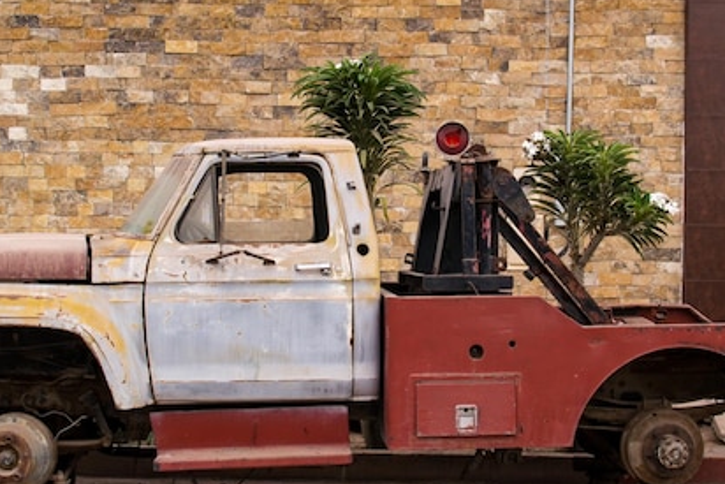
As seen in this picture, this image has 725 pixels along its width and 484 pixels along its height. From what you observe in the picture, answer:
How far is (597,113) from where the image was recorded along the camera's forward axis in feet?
36.4

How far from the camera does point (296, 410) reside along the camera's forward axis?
678 centimetres

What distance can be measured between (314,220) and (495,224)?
1.02m

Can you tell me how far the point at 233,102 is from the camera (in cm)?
1098

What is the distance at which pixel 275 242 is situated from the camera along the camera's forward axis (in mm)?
6842

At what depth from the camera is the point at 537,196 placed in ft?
35.8

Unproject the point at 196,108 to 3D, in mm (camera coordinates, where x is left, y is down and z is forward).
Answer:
(1447, -1164, 10966)

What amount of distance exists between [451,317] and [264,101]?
187 inches

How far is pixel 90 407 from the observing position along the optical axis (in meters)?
6.98

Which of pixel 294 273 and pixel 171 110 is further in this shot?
pixel 171 110

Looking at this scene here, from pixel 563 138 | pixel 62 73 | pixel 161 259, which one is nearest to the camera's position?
pixel 161 259

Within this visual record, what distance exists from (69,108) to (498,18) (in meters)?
3.83

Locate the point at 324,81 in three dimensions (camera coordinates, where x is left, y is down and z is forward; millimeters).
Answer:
(265, -1122, 8855)

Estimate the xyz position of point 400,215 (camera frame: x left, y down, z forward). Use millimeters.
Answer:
(-330, -231, 11100)

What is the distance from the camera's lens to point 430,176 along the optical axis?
25.2ft

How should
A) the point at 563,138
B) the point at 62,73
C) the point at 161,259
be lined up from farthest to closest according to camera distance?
the point at 62,73 → the point at 563,138 → the point at 161,259

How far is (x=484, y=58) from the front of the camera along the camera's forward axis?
36.3 ft

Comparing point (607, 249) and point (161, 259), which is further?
point (607, 249)

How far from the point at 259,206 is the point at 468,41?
2328 millimetres

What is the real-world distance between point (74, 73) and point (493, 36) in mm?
3665

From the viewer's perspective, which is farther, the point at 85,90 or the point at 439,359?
the point at 85,90

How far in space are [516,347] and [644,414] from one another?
0.91 metres

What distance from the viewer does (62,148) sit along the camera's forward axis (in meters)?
10.9
